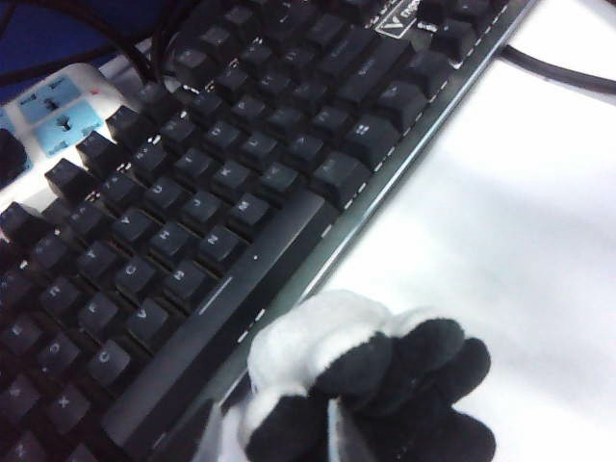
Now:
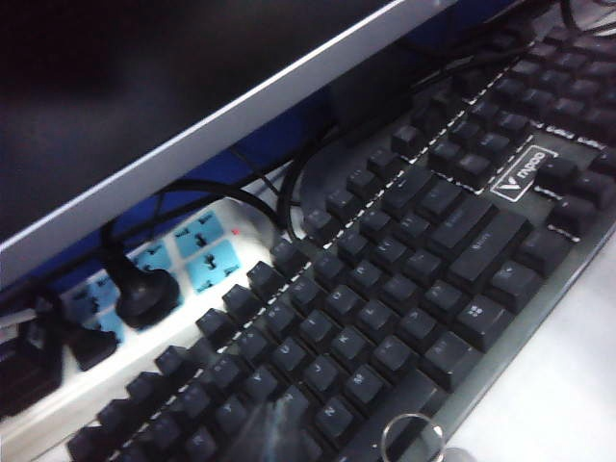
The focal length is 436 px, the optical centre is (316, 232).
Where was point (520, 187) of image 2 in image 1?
[403, 25]
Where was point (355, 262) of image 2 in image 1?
[235, 98]
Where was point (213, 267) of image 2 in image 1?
[67, 128]
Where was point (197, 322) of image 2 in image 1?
[47, 175]
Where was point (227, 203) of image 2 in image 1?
[84, 67]
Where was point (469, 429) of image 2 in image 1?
[359, 255]
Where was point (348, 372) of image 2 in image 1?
[231, 203]
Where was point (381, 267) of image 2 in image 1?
[264, 100]
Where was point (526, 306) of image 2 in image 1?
[411, 128]
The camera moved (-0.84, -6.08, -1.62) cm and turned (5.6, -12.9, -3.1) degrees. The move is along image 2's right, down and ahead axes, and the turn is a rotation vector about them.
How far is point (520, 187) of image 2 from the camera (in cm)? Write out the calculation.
Match in image 1: (403, 25)
Lens distortion: small
Corrected for the turn = (403, 25) rotated by (-5.6, 12.9, 3.1) degrees = (516, 70)
Shift in y = 70 - 187 = -117 px
Pixels from centre = 70 - 232 = -162 px
Depth = (focal length * move down - pixels from centre * move ahead) / shift = (436 * (-6.08) - (-162) * (-1.62)) / (-117) = (-2650.88 - 262.44) / (-117) = -2913.32 / (-117) = 24.9 cm
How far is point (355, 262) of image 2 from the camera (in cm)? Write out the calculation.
Match in image 1: (235, 98)
Lens distortion: small
Corrected for the turn = (235, 98) rotated by (-5.6, 12.9, 3.1) degrees = (341, 144)
Shift in y = 144 - 262 = -118 px
Pixels from centre = 144 - 232 = -88 px
Depth = (focal length * move down - pixels from centre * move ahead) / shift = (436 * (-6.08) - (-88) * (-1.62)) / (-118) = (-2650.88 - 142.56) / (-118) = -2793.44 / (-118) = 23.7 cm
